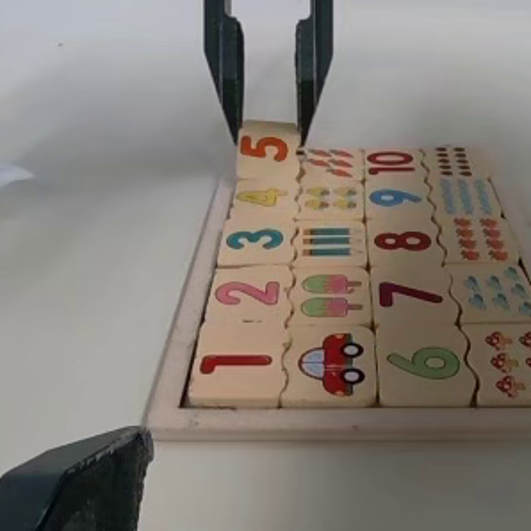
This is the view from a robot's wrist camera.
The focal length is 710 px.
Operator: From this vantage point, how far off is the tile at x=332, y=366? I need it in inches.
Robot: 8.4
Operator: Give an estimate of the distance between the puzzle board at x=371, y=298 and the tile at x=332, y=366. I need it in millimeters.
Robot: 39
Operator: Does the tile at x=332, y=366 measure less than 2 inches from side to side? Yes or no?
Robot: Yes
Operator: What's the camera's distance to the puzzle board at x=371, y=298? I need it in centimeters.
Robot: 24.1
